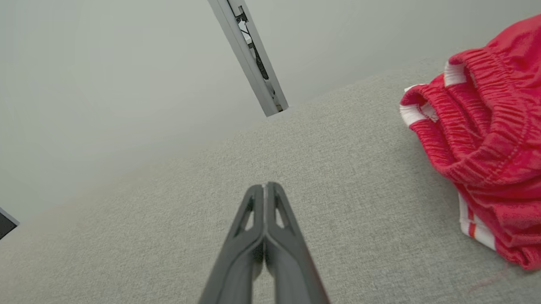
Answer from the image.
I want the one farther from the camera, the surface at (163, 82) or the surface at (66, 232).
Answer: the surface at (163, 82)
Looking at this photo, what's the depth of the surface at (428, 28)?
Answer: 64.2 cm
does the surface at (94, 99) exceed 100 cm in distance from the camera
Yes or no?
Answer: no
Is the surface at (126, 207) more remote from the camera than the surface at (430, 95)? Yes or no?
Answer: yes
Say the depth of the surface at (279, 36).
Answer: 66.6 cm
Measure the straight-line distance from the surface at (66, 232) to the surface at (163, 82).
Answer: 41.7 cm
